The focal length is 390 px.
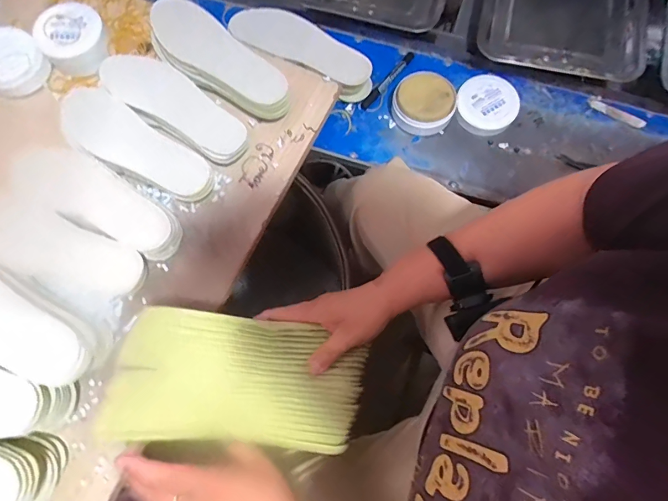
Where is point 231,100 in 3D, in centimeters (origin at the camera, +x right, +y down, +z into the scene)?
(-15.8, -23.2, 61.0)

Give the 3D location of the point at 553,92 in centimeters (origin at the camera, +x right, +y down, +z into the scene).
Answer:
(39.2, -28.2, 70.3)

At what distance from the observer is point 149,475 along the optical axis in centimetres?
33.2

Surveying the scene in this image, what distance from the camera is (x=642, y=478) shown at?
18.1cm

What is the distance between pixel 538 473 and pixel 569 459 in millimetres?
27

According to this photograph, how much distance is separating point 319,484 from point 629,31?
94.3 centimetres

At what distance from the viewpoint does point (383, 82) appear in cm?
71.1

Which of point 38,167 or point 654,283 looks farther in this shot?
point 38,167

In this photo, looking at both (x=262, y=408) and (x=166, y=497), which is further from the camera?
(x=262, y=408)

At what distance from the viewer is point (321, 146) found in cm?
66.3

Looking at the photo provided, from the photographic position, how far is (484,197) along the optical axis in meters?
0.638

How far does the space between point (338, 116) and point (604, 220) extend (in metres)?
0.489

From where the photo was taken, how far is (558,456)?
7.91 inches

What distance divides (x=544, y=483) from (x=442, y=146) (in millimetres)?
547

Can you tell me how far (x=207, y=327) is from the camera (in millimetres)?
401

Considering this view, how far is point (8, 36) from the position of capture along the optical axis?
24.00 inches

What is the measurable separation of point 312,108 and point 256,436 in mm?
482

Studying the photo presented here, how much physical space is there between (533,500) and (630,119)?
727mm

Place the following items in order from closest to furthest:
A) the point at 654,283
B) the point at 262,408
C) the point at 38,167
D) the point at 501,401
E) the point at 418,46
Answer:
the point at 654,283 → the point at 501,401 → the point at 262,408 → the point at 38,167 → the point at 418,46

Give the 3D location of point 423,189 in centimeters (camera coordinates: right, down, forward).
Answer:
(13.1, -8.9, 57.6)

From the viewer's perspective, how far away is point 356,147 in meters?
0.669

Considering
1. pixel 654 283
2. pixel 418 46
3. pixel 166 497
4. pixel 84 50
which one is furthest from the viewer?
pixel 418 46

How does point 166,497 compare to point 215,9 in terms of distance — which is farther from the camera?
point 215,9
